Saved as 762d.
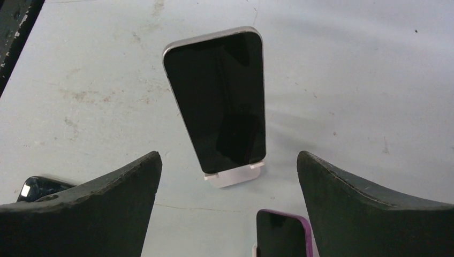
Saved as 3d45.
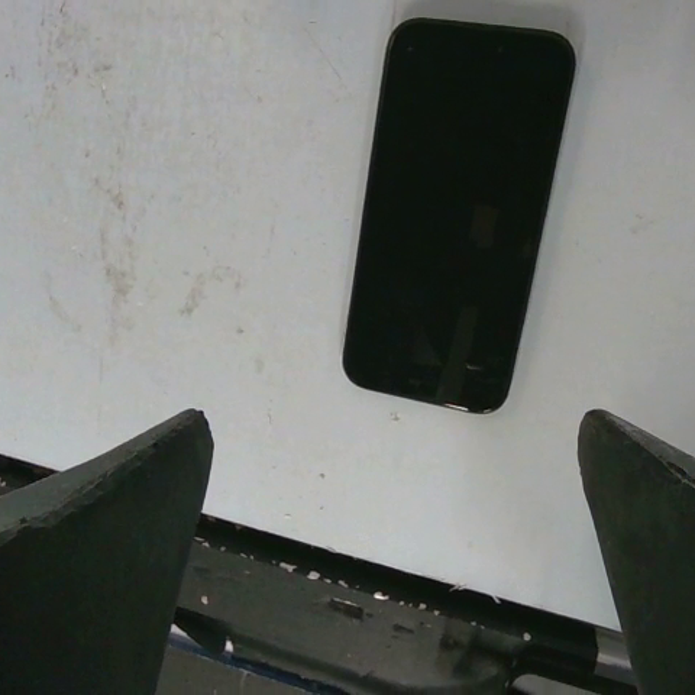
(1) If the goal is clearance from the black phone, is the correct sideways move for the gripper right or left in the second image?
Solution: left
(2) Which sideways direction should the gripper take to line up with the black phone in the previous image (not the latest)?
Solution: left
